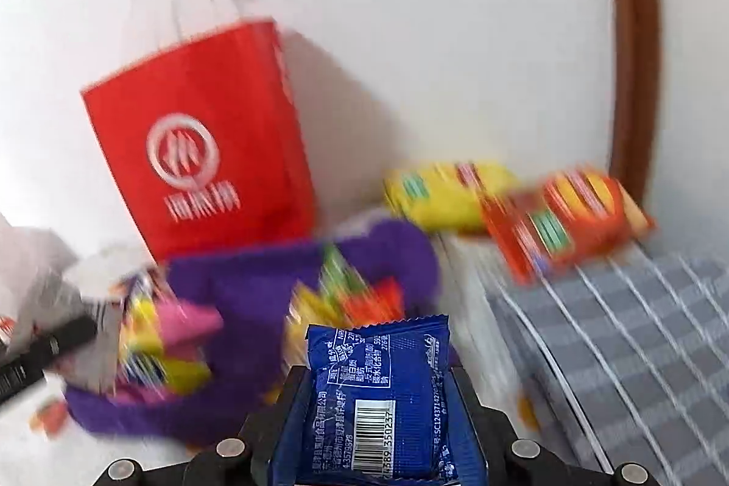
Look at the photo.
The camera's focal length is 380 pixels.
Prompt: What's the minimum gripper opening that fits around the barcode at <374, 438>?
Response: 0.4 inches

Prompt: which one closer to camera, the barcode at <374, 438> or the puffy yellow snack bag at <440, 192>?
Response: the barcode

